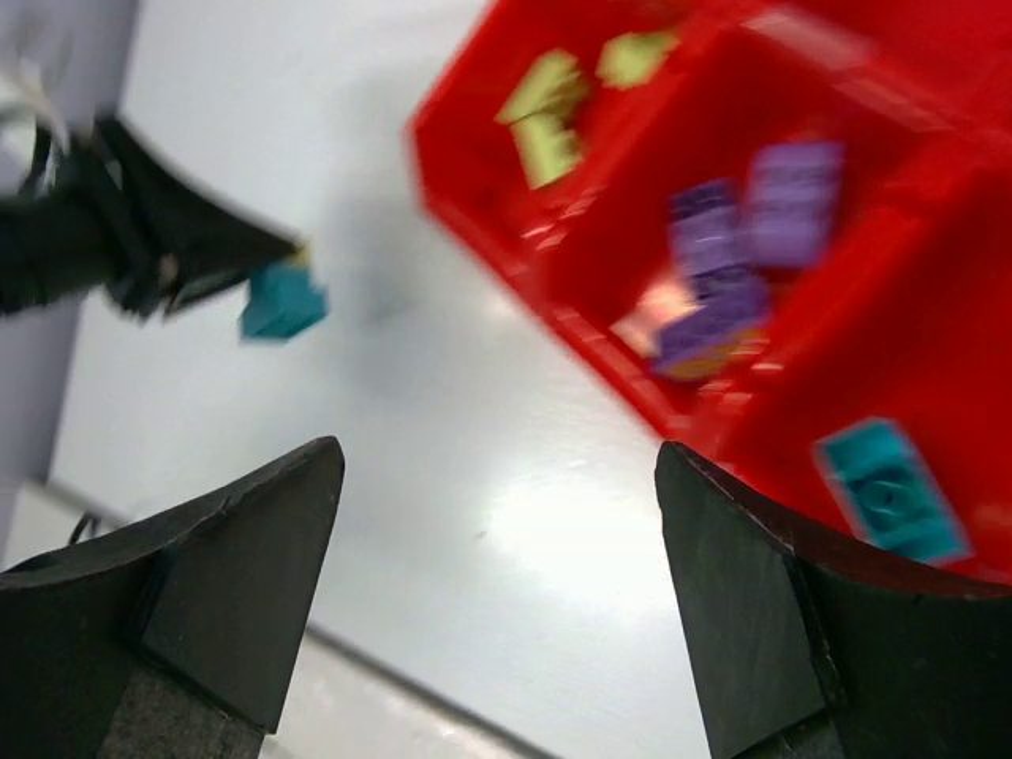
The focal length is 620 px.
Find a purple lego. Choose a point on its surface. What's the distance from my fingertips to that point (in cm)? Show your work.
Where the fingertips would meet: pixel (496, 453), depth: about 14.9 cm
Purple lego: pixel (796, 174), depth: about 28.8 cm
Forward = object depth - fingertip depth = 28.8 - 14.9 = 13.9 cm
Right of the fingertips: about 13.5 cm
Down from the fingertips: about -11.3 cm
Distance = sqrt(forward^2 + right^2 + down^2) = sqrt(13.9^2 + 13.5^2 + (-11.3)^2) = 22.4 cm
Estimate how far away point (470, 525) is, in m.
0.408
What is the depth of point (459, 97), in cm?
35.8
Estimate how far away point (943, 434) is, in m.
0.284
